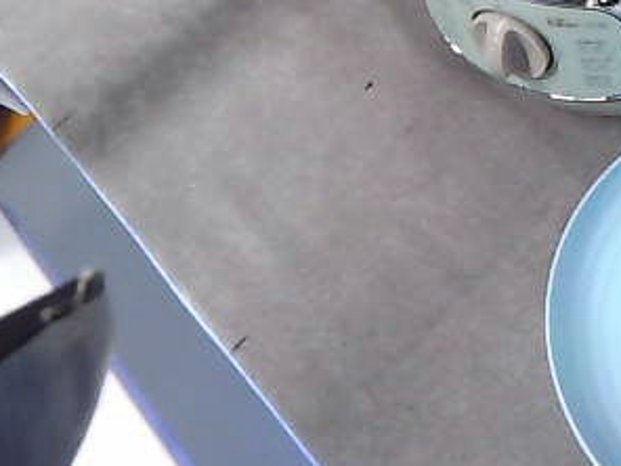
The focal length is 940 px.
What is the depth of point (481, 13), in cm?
40.3
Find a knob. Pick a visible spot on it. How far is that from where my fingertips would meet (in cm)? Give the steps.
Where the fingertips would meet: pixel (446, 297), depth: about 13.4 cm
Knob: pixel (510, 49), depth: about 40.4 cm
Ahead = object depth - fingertip depth = 40.4 - 13.4 = 27.0 cm
Right of the fingertips: about 2.7 cm
Down from the fingertips: about -5.4 cm
Total distance = sqrt(ahead^2 + right^2 + down^2) = sqrt(27.0^2 + 2.7^2 + (-5.4)^2) = 27.7 cm
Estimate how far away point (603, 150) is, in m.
0.472
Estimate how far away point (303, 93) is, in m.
0.553
